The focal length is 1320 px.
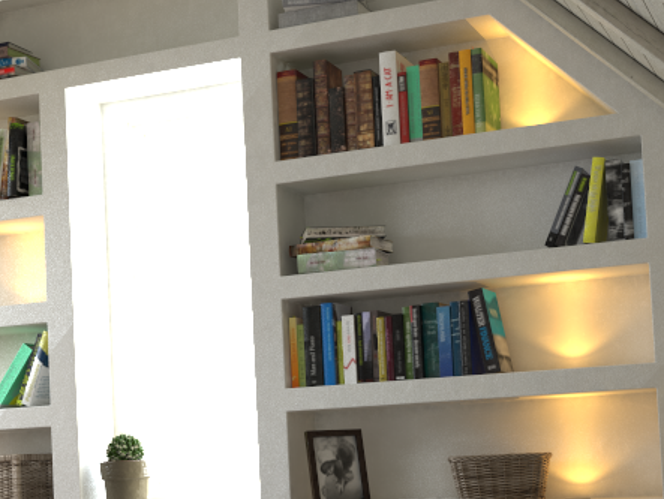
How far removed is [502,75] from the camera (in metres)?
3.82

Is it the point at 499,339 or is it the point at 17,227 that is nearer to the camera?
the point at 499,339

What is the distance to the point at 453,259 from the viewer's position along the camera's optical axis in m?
3.59

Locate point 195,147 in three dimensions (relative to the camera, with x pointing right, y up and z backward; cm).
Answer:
(-44, 33, -436)

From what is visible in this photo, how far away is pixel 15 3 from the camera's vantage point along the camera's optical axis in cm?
443

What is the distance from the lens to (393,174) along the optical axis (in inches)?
148

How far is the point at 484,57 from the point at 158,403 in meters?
1.51

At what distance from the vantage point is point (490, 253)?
3.76 metres

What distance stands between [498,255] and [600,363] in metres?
0.42

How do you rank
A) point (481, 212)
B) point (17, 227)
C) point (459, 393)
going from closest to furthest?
point (459, 393), point (481, 212), point (17, 227)

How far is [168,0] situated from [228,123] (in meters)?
0.43

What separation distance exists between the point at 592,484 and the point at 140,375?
151 centimetres

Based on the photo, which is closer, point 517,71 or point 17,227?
point 517,71

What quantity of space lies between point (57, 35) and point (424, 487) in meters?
1.93

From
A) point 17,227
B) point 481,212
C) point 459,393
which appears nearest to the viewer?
point 459,393

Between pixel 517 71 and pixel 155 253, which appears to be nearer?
pixel 517 71

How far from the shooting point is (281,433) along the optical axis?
372 cm

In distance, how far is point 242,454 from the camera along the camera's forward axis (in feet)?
13.6

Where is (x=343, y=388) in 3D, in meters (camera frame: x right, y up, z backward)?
(0.03, -0.39, -3.66)

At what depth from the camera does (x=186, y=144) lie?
4371 mm

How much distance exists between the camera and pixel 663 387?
3.33 m

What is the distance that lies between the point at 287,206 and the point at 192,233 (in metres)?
0.55

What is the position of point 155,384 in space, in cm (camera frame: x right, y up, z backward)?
(-57, -44, -424)
